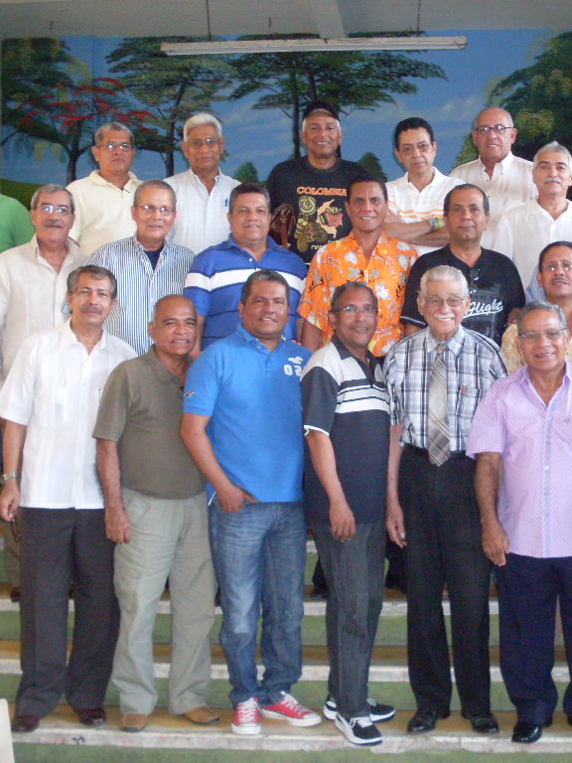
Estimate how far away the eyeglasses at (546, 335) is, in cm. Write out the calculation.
Edge pixels: (518, 338), (566, 334)
Real size ≈ 17.4 cm
Size in the image = √((566 - 518)² + (338 - 334)²) = 48 px
Focal length ≈ 1120 px
Depth = focal length · real size / size in the image = 1120 · 17.4 / 48 = 406.0 cm
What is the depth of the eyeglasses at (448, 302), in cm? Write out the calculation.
Edge pixels: (420, 299), (469, 302)
Real size ≈ 17.9 cm
Size in the image = √((469 - 420)² + (302 - 299)²) = 49 px
Depth = focal length · real size / size in the image = 1120 · 17.9 / 49 = 409.1 cm
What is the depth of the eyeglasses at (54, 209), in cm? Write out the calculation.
Edge pixels: (40, 208), (72, 210)
Real size ≈ 13.6 cm
Size in the image = √((72 - 40)² + (210 - 208)²) = 32 px
Depth = focal length · real size / size in the image = 1120 · 13.6 / 32 = 476.0 cm
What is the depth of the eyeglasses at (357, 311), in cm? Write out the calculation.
Edge pixels: (331, 310), (378, 311)
Real size ≈ 16.6 cm
Size in the image = √((378 - 331)² + (311 - 310)²) = 47 px
Depth = focal length · real size / size in the image = 1120 · 16.6 / 47 = 395.6 cm
